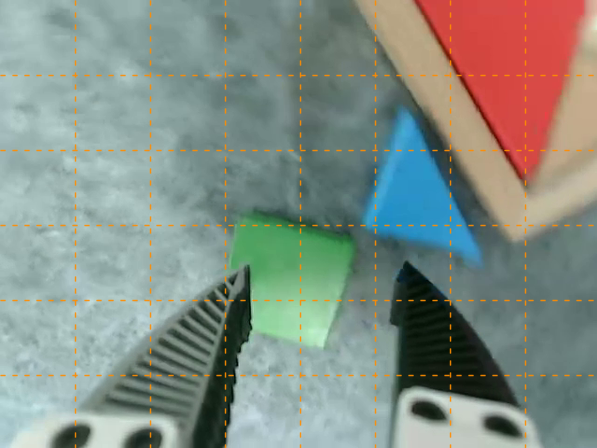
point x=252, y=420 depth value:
0.158 m
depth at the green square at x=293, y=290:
0.128 m
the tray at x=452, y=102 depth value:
0.106 m
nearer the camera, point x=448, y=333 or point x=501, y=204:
point x=448, y=333
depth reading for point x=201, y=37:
0.108 m
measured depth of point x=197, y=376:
0.085 m
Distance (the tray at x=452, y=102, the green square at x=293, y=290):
0.068 m
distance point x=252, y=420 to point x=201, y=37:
0.130 m
